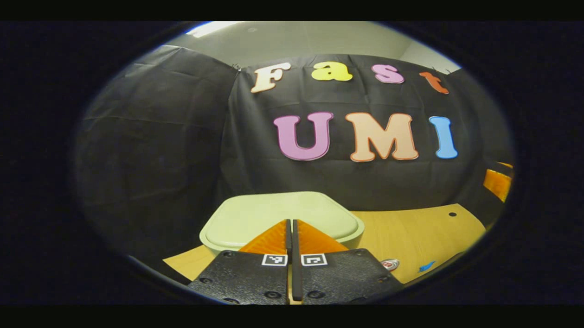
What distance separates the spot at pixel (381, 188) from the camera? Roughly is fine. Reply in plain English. The spot at pixel (381, 188) is at a depth of 0.63 metres.
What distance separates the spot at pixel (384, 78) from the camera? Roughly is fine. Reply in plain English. The spot at pixel (384, 78) is at a depth of 0.57 metres.
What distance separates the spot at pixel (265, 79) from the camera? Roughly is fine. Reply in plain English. The spot at pixel (265, 79) is at a depth of 0.82 metres.
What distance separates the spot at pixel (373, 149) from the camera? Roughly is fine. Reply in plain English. The spot at pixel (373, 149) is at a depth of 0.61 metres.
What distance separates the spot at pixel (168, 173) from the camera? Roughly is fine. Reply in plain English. The spot at pixel (168, 173) is at a depth of 0.48 metres.
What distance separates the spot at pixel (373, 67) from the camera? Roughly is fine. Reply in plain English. The spot at pixel (373, 67) is at a depth of 0.59 metres.
